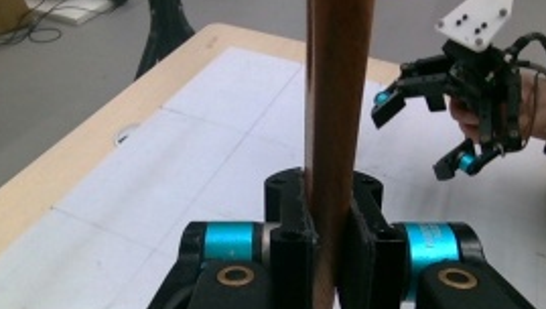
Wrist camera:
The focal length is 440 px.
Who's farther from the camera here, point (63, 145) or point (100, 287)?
point (63, 145)
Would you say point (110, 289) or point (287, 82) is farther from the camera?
point (287, 82)
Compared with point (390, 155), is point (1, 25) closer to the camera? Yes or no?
no
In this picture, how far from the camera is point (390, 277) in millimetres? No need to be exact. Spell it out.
seventy-seven millimetres
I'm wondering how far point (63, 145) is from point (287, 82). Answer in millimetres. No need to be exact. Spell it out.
three hundred eighteen millimetres
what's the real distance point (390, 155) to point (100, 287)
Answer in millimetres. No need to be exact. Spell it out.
three hundred fifty-seven millimetres
